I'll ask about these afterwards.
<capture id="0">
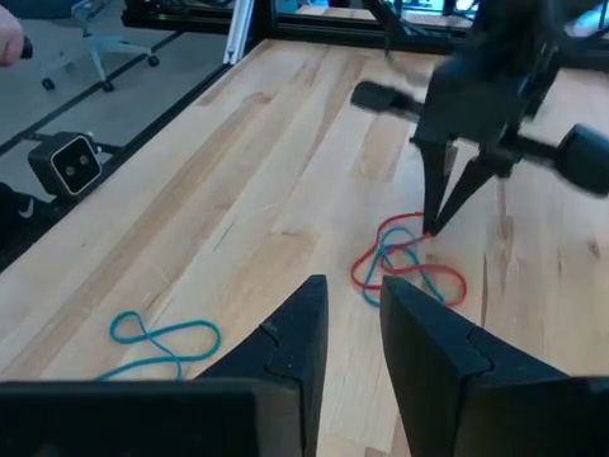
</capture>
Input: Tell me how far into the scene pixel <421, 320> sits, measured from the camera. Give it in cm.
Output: Looks like 7.8 centimeters.
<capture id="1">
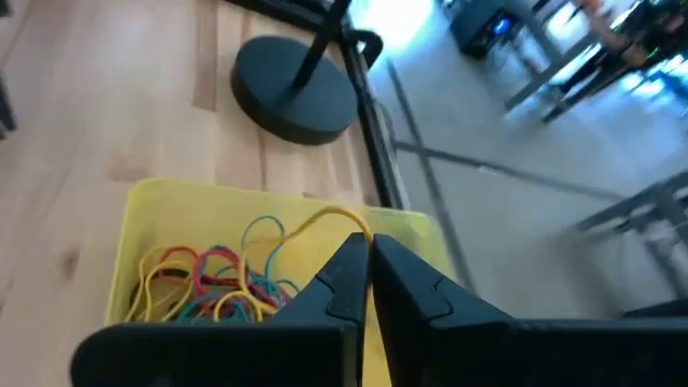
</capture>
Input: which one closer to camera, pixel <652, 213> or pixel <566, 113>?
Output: Pixel <652, 213> is nearer the lens.
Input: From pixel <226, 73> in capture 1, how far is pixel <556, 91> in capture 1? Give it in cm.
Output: My estimate is 365.8 centimeters.
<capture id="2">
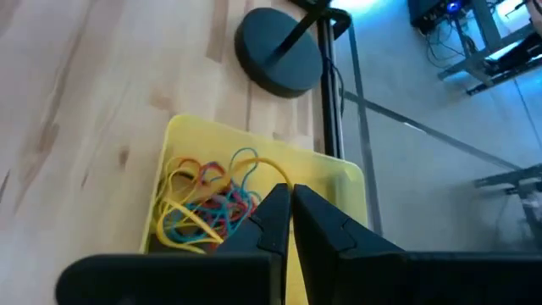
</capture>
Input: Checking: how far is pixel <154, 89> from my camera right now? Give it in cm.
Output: Somewhere near 32.9 centimeters.
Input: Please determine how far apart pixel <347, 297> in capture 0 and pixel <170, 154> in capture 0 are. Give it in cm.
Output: Straight line: 26.3 centimeters.
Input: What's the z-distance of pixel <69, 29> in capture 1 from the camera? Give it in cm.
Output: The depth is 32.5 centimeters.
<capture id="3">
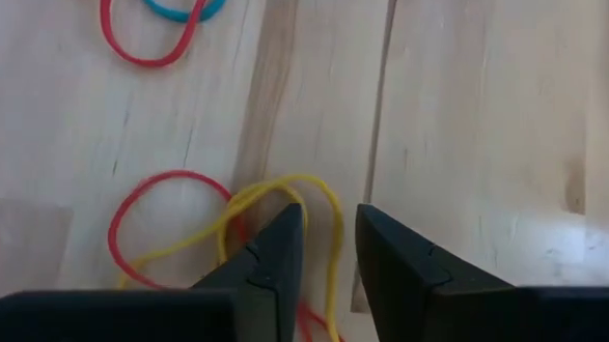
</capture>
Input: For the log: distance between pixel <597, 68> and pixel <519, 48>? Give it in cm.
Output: It's about 3.7 centimeters.
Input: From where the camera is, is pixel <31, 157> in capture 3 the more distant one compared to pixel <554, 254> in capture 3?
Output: No
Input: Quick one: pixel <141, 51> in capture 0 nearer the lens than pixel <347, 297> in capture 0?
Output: No
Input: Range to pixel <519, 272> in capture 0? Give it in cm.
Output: Roughly 30.9 centimeters.
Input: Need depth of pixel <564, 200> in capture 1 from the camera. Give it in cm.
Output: It's about 260.0 centimeters away.
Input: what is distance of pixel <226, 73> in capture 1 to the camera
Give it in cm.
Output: 39.7 centimeters, roughly.
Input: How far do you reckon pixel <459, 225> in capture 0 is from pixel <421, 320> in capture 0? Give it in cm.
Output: Close to 29.3 centimeters.
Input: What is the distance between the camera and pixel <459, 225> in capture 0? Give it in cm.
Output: 34.9 centimeters, roughly.
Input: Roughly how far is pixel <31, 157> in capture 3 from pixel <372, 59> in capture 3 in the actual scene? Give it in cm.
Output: Looks like 11.3 centimeters.
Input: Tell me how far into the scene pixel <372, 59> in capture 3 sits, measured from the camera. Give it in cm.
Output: 12.0 centimeters from the camera.
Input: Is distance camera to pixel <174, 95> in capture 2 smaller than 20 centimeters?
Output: No
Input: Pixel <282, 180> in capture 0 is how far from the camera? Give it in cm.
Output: About 40.5 centimeters.
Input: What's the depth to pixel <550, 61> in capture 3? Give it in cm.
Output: Estimated at 13.4 centimeters.
